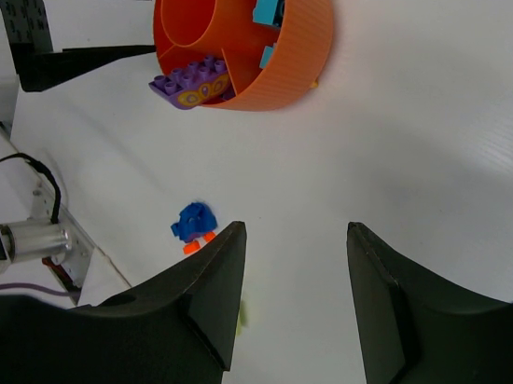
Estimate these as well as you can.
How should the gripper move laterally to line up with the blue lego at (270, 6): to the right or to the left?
Left
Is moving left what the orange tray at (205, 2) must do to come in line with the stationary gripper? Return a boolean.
False
